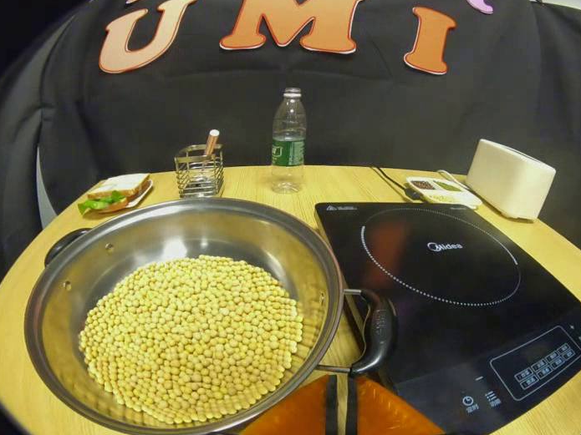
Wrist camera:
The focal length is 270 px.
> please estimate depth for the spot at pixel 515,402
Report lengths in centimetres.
8.8
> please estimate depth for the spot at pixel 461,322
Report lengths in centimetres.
16.8
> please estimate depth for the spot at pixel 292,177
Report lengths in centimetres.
52.1
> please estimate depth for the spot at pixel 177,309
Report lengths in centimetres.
22.5
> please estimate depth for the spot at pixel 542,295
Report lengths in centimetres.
18.0
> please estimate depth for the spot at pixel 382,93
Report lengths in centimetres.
67.3
